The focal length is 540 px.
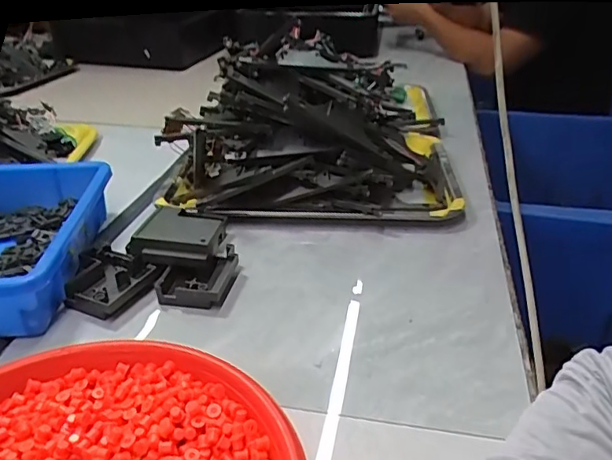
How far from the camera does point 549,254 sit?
2.562ft

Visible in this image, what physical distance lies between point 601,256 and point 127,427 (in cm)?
69.9

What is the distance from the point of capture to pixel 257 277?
1.677 feet

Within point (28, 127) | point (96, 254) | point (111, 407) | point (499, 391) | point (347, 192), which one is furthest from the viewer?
point (28, 127)

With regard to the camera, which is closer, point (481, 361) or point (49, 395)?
point (49, 395)

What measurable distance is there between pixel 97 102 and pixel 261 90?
59.0 cm

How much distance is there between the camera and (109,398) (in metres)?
0.355

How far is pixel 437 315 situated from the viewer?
1.502 feet

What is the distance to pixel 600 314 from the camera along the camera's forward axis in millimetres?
820

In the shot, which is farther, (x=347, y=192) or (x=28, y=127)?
(x=28, y=127)

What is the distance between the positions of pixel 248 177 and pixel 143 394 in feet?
0.922

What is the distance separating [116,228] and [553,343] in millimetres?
661

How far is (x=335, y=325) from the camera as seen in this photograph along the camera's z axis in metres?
0.441

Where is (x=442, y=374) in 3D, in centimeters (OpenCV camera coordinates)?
(10.1, 10.7, 40.0)

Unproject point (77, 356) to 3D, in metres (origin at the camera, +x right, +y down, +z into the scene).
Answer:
(-0.158, 0.087, 0.375)

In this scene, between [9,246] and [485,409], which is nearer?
[485,409]

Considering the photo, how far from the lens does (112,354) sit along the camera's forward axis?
0.379 m

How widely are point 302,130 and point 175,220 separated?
0.574 feet

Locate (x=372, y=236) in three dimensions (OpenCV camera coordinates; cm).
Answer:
(7.1, 0.7, 57.4)

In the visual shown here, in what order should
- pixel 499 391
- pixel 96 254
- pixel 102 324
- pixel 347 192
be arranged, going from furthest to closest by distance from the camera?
pixel 347 192 > pixel 96 254 > pixel 102 324 > pixel 499 391

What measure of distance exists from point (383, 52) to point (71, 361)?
117.7 centimetres

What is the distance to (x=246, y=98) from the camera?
0.588 meters

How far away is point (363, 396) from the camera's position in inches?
14.89
